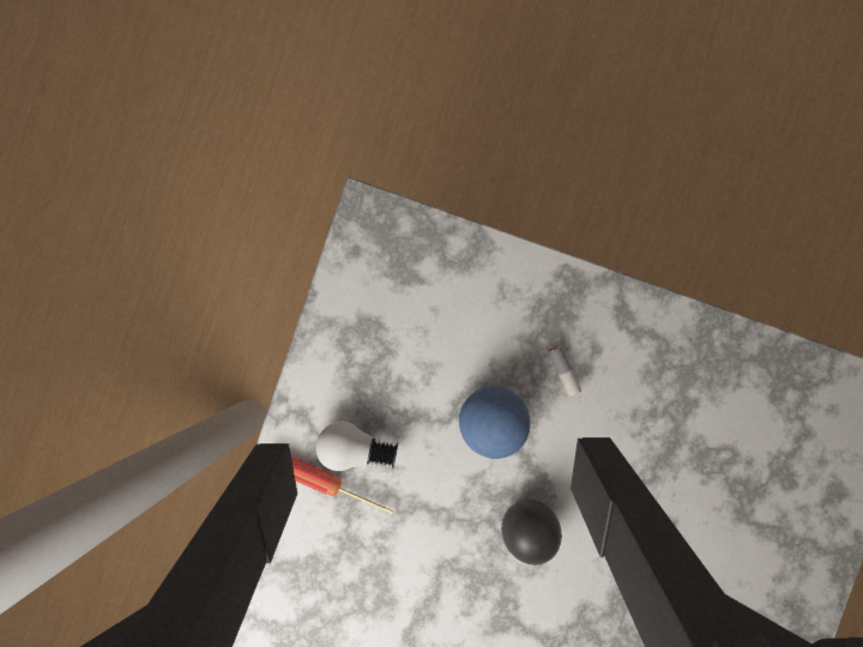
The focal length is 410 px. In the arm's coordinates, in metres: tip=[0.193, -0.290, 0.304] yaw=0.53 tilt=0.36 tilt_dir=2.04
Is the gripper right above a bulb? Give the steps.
Bulb: pixel (351, 448)
Going straight down, the gripper lands at: (425, 352)
Gap right in the image ≈ -0.070 m
Gap up in the image ≈ -0.083 m
Image right, in the arm's axes = (cos(yaw), sin(yaw)) = (cos(0.53), sin(0.53)) = (0.863, 0.506)
Image up, in the arm's axes = (-sin(yaw), cos(yaw)) = (-0.506, 0.863)
Move = gap right * image right + gap up * image up = -0.070 * (0.863, 0.506) + (-0.083) * (-0.506, 0.863) = (-0.018, -0.107) m
New position = tip + move = (0.193, -0.290) + (-0.018, -0.107) = (0.175, -0.397) m
Length of the move = sqrt((-0.018)^2 + (-0.107)^2) = 0.109 m
Lined up (within 0.02 m)? 0.109 >= 0.02, so no
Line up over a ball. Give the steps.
Ball: pixel (494, 422)
Going straight down, the gripper lands at: (425, 352)
Gap right in the image ≈ 0.058 m
Gap up in the image ≈ -0.055 m
Image right, in the arm's axes = (cos(yaw), sin(yaw)) = (cos(0.53), sin(0.53)) = (0.863, 0.506)
Image up, in the arm's axes = (-sin(yaw), cos(yaw)) = (-0.506, 0.863)
Move = gap right * image right + gap up * image up = 0.058 * (0.863, 0.506) + (-0.055) * (-0.506, 0.863) = (0.078, -0.018) m
New position = tip + move = (0.193, -0.290) + (0.078, -0.018) = (0.271, -0.308) m
Length of the move = sqrt(0.078^2 + (-0.018)^2) = 0.080 m
Lined up already (within 0.02 m)? 0.080 >= 0.02, so no
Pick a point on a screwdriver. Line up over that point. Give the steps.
Screwdriver: pixel (324, 481)
Going straight down, the gripper lands at: (425, 352)
Gap right in the image ≈ -0.100 m
Gap up in the image ≈ -0.122 m
Image right, in the arm's axes = (cos(yaw), sin(yaw)) = (cos(0.53), sin(0.53)) = (0.863, 0.506)
Image up, in the arm's axes = (-sin(yaw), cos(yaw)) = (-0.506, 0.863)
Move = gap right * image right + gap up * image up = -0.100 * (0.863, 0.506) + (-0.122) * (-0.506, 0.863) = (-0.025, -0.156) m
New position = tip + move = (0.193, -0.290) + (-0.025, -0.156) = (0.168, -0.446) m
Length of the move = sqrt((-0.025)^2 + (-0.156)^2) = 0.158 m
Lined up already (within 0.02 m)? 0.158 >= 0.02, so no
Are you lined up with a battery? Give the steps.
Battery: pixel (565, 370)
Going straight down, the gripper lands at: (425, 352)
Gap right in the image ≈ 0.138 m
Gap up in the image ≈ -0.019 m
Image right, in the arm's axes = (cos(yaw), sin(yaw)) = (cos(0.53), sin(0.53)) = (0.863, 0.506)
Image up, in the arm's axes = (-sin(yaw), cos(yaw)) = (-0.506, 0.863)
Move = gap right * image right + gap up * image up = 0.138 * (0.863, 0.506) + (-0.019) * (-0.506, 0.863) = (0.129, 0.053) m
New position = tip + move = (0.193, -0.290) + (0.129, 0.053) = (0.322, -0.237) m
Length of the move = sqrt(0.129^2 + 0.053^2) = 0.139 m
Lined up (within 0.02 m)? 0.139 >= 0.02, so no
